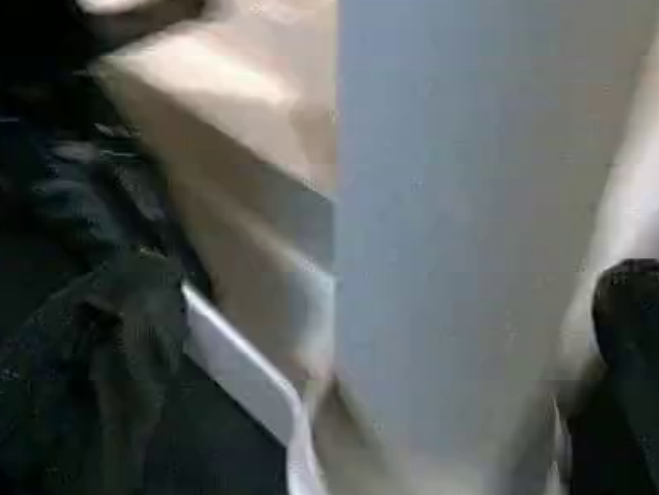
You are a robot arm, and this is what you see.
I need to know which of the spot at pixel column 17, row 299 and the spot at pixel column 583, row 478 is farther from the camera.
the spot at pixel column 17, row 299
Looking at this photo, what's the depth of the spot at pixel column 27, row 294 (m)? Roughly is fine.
0.23 meters
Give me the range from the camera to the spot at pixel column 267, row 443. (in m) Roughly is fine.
0.19 meters
